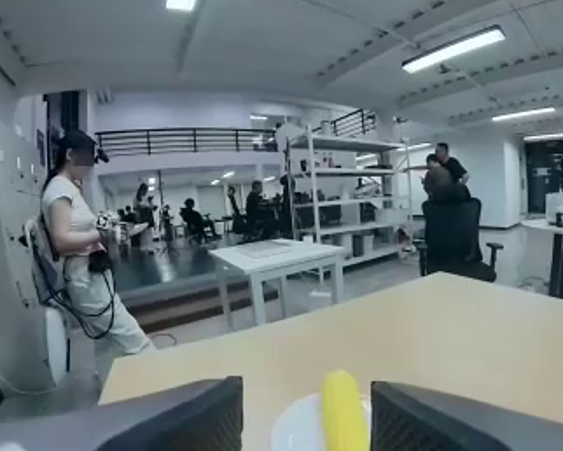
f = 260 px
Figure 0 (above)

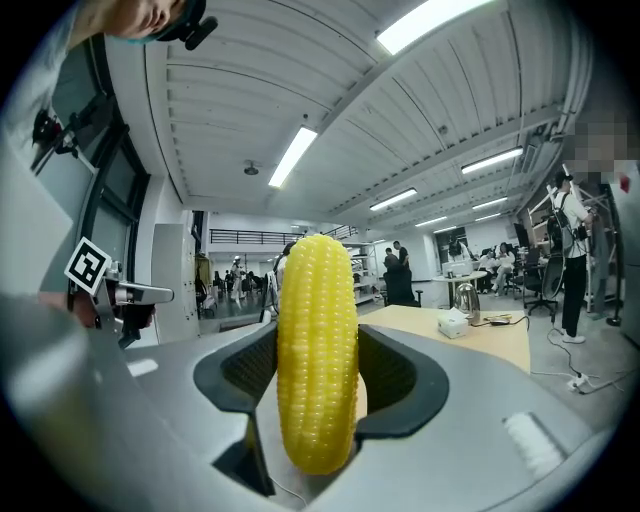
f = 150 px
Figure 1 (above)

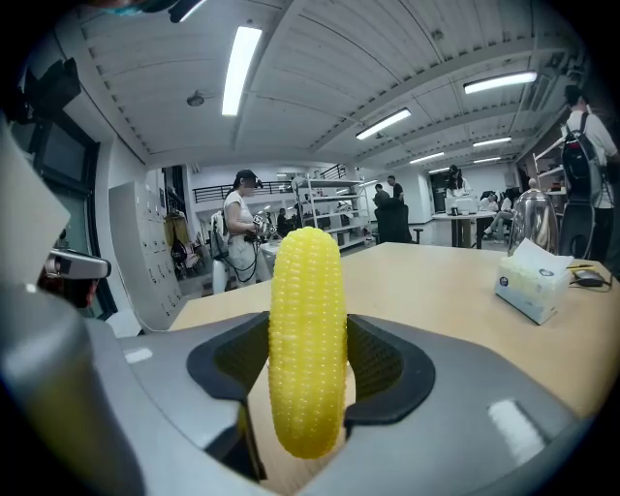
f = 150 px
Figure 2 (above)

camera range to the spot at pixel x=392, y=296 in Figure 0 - 0.68 meters
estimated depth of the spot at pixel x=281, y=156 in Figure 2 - 3.20 meters
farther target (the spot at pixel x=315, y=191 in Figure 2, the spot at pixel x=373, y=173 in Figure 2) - the spot at pixel x=373, y=173 in Figure 2
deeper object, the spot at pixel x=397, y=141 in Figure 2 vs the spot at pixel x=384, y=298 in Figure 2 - the spot at pixel x=397, y=141 in Figure 2
